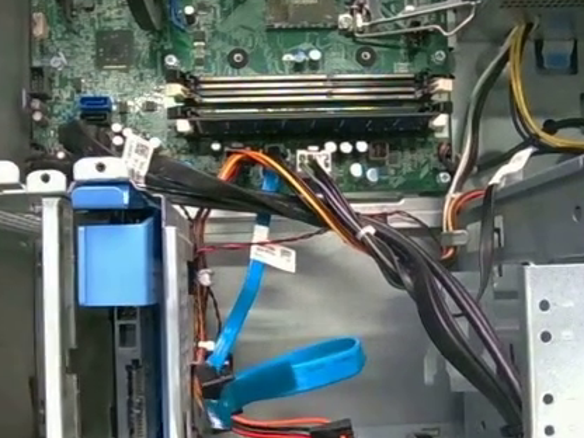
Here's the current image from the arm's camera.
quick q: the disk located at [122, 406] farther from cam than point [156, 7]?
No
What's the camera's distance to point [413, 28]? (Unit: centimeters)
32.8 centimeters, roughly.
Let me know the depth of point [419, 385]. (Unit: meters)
Roughly 0.335 meters from the viewpoint.
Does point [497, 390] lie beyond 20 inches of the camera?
No
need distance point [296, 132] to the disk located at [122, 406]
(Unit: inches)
Looks like 7.4 inches.
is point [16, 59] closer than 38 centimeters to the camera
Yes
